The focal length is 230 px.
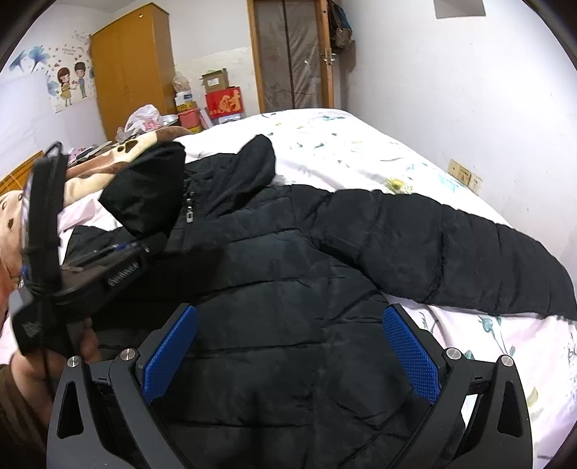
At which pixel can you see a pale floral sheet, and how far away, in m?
(363, 151), 0.479 m

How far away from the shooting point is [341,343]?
18.0 cm

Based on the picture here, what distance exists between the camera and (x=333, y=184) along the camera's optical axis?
0.412m

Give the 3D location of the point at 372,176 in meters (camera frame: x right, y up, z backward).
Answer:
(0.154, 0.107, -0.384)

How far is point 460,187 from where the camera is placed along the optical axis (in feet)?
1.049

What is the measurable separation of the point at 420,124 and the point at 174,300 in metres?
1.603

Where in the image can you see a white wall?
(473,89)

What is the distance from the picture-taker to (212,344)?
7.57 inches

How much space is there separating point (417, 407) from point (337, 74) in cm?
301.6

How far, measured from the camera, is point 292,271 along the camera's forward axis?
25.6cm

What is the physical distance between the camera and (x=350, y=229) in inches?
10.83

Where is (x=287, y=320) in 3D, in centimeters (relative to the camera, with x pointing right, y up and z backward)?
(-0.1, -8.3, -20.8)

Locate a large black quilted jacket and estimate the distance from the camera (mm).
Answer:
(290,283), 244 mm

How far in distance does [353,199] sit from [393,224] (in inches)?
3.08

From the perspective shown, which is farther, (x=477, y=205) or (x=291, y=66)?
(x=291, y=66)

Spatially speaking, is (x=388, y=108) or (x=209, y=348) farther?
(x=388, y=108)

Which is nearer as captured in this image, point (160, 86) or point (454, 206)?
point (454, 206)

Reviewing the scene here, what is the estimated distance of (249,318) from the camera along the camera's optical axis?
0.213m

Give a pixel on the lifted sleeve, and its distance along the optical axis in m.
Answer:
(148,191), 0.180 m

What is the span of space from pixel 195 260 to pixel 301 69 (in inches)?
121.98

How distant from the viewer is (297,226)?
0.313 meters
